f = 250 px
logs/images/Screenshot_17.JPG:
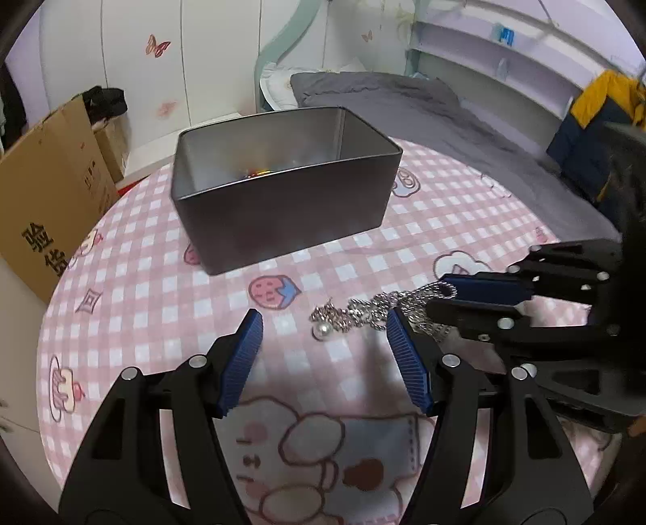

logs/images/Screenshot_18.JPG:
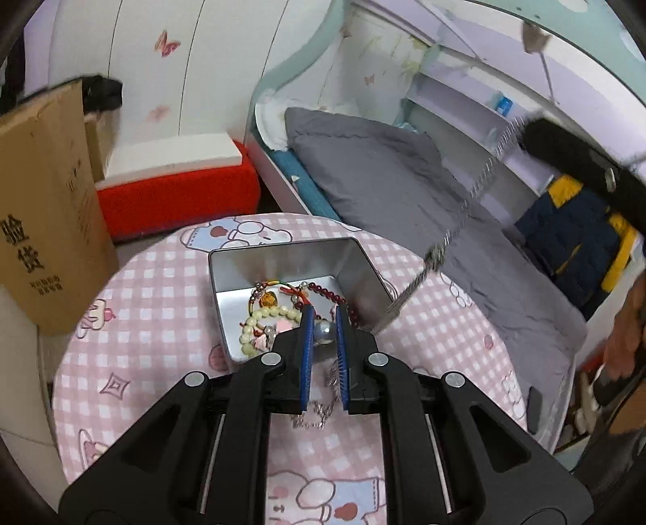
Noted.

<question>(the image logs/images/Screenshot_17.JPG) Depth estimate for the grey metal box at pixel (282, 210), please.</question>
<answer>It's roughly 13.9 cm from the lens.</answer>
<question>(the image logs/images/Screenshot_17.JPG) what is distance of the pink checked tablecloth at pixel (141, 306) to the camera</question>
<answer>That's 13.2 cm.</answer>
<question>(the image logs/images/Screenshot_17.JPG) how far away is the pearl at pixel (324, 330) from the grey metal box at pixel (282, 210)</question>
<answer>7.2 cm</answer>
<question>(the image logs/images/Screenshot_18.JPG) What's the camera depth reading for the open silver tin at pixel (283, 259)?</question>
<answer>It's about 22.8 cm away.</answer>
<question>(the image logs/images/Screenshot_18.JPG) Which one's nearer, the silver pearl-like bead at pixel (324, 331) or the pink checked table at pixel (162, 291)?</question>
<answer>The silver pearl-like bead is nearer the lens.</answer>
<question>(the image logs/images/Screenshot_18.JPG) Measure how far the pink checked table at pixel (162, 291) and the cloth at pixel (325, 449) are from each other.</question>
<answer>About 20.8 cm.</answer>
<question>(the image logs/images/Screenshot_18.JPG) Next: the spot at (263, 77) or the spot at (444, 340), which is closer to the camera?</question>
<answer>the spot at (444, 340)</answer>
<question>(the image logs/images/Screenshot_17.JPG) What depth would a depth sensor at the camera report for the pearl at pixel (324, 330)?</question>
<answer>The pearl at pixel (324, 330) sits about 13.7 cm away.</answer>
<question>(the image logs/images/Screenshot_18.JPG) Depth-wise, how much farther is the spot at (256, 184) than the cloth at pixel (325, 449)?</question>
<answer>Roughly 95.7 cm.</answer>
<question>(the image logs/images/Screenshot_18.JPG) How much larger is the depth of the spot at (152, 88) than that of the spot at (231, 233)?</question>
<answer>45.9 cm more distance.</answer>
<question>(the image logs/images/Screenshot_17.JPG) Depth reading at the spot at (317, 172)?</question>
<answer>The spot at (317, 172) sits about 12.9 cm away.</answer>
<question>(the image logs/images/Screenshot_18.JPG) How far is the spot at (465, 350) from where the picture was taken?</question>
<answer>Depth: 27.2 cm.</answer>
